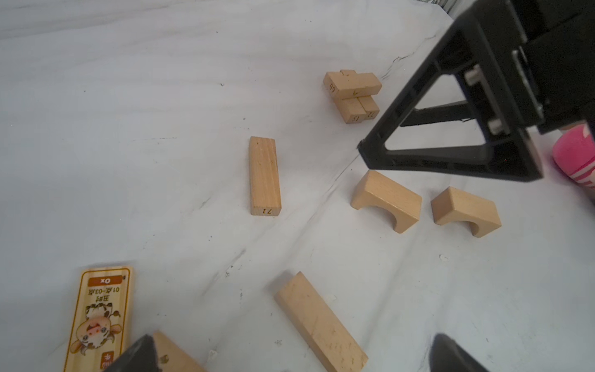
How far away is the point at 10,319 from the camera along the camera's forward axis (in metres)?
0.161

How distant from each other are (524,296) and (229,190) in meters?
0.319

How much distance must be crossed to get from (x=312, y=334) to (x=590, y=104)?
0.185 metres

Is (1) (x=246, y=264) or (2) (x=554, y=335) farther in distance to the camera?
(2) (x=554, y=335)

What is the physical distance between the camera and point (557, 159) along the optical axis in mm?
447

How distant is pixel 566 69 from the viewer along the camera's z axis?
0.115 meters

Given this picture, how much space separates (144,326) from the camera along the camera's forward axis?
0.587ft

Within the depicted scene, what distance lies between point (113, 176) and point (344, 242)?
205 mm

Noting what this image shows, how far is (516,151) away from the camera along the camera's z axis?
122mm

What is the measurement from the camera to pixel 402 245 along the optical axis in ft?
0.912

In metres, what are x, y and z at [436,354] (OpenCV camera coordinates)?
(0.046, 0.052, 0.091)

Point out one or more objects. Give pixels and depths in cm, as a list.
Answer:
- ox [97,321]: 16.1 cm

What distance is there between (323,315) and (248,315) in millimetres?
55

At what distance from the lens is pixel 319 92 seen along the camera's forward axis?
0.369 metres

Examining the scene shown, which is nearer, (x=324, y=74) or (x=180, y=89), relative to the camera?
(x=180, y=89)

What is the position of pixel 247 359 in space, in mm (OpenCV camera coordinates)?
(-34, 110, 186)

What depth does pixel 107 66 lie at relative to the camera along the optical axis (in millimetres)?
285

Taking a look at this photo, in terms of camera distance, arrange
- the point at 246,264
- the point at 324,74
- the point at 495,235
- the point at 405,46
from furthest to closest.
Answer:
the point at 405,46 → the point at 324,74 → the point at 495,235 → the point at 246,264
